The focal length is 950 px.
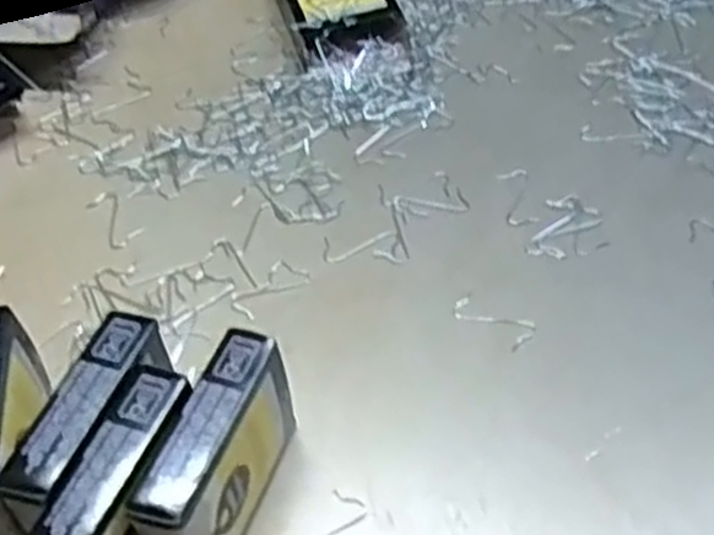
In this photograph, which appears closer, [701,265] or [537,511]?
[537,511]

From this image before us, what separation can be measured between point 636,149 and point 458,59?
111mm

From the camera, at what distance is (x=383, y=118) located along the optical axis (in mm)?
480

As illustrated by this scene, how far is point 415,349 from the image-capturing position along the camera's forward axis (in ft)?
1.276

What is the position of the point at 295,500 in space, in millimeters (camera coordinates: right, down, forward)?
(-22, 84, 345)

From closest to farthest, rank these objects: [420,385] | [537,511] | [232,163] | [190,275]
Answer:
[537,511] → [420,385] → [190,275] → [232,163]

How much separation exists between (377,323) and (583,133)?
0.515 feet

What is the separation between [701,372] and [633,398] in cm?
3.1

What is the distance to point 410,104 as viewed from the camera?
1.590 feet

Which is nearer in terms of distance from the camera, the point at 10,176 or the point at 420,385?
the point at 420,385

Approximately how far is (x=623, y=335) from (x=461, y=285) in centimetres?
7.1

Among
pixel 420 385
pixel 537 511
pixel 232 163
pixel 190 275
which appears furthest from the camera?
pixel 232 163

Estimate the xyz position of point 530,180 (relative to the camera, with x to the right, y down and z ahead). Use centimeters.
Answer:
(8.3, -4.1, 44.8)

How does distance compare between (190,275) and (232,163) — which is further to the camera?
(232,163)

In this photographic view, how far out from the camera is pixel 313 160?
1.515ft

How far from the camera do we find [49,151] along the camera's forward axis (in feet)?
1.551

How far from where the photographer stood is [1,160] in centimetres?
47.0

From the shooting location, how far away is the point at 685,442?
0.357m

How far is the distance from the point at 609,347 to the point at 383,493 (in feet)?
0.371

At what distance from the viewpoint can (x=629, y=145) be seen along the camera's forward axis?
465 millimetres

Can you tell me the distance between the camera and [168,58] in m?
0.519

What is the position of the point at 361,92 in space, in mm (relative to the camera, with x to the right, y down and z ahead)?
(2, -91, 491)

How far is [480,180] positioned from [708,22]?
0.617 feet
